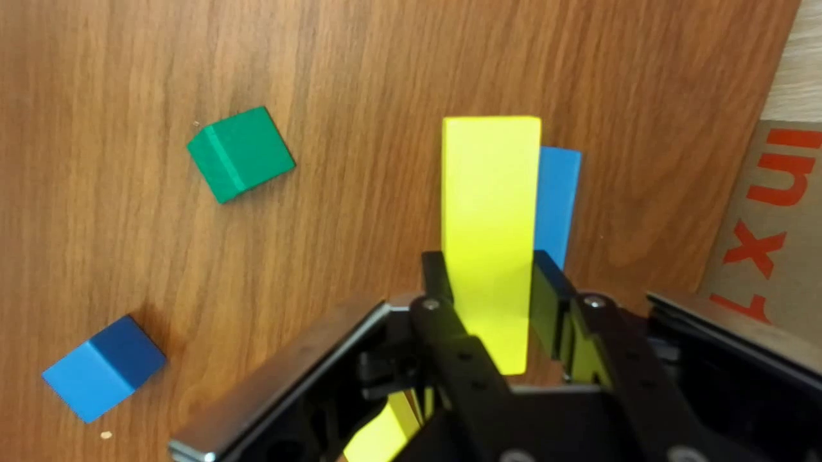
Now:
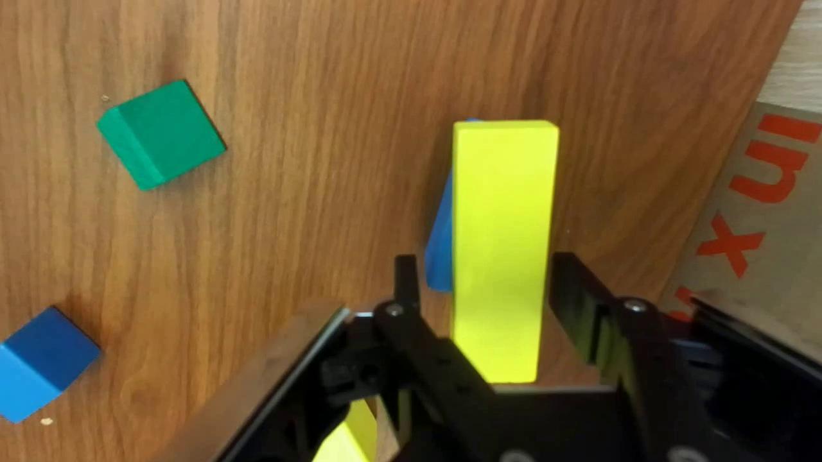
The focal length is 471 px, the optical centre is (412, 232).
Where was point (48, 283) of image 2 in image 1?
[126, 292]
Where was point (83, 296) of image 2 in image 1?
[156, 305]
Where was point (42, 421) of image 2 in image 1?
[102, 434]
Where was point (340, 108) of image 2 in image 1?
[395, 128]
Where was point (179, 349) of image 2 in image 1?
[238, 357]
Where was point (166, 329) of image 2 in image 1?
[228, 337]
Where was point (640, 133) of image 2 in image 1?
[660, 145]
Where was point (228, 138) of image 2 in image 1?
[297, 156]
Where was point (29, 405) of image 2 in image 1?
[103, 404]
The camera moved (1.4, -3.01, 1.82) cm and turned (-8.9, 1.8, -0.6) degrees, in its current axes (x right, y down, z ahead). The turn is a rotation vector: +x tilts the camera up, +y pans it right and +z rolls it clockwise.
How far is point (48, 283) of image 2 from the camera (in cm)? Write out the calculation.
Match in image 1: (126, 292)
Lens distortion: small
With the camera's turn undone = (126, 292) rotated by (8.9, -1.8, 0.6) degrees = (107, 216)
Shift in y = 216 - 283 = -67 px
Pixels from centre = 216 - 232 = -16 px
Depth = (focal length × move down - pixels from centre × move ahead) / shift = (471 × (-3.01) - (-16) × 1.82) / (-67) = (-1417.71 - (-29.12)) / (-67) = -1388.59 / (-67) = 20.7 cm
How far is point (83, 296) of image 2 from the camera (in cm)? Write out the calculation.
Match in image 1: (156, 305)
Lens distortion: small
With the camera's turn undone = (156, 305) rotated by (8.9, -1.8, 0.6) degrees = (139, 229)
Shift in y = 229 - 296 = -67 px
Pixels from centre = 229 - 232 = -3 px
Depth = (focal length × move down - pixels from centre × move ahead) / shift = (471 × (-3.01) - (-3) × 1.82) / (-67) = (-1417.71 - (-5.46)) / (-67) = -1412.25 / (-67) = 21.1 cm
